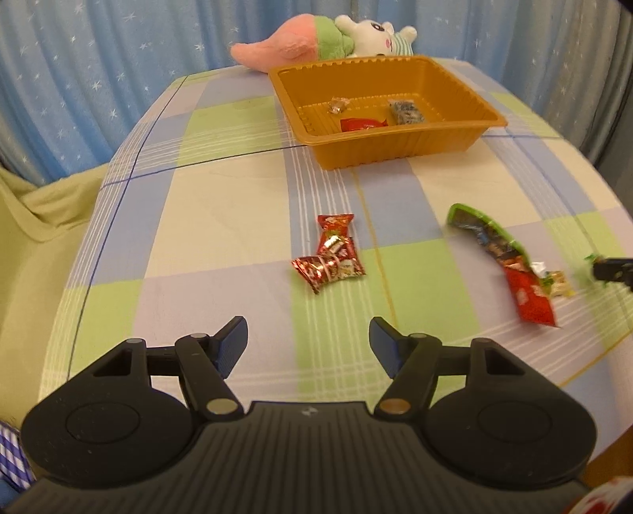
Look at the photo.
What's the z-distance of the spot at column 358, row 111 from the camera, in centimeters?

41 cm

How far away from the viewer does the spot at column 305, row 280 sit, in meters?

0.25 m

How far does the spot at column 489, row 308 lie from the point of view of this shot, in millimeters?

217 mm

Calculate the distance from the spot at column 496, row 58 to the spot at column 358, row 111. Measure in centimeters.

76 cm

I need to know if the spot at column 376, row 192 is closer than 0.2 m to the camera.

No

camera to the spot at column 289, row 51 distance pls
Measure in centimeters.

43 cm

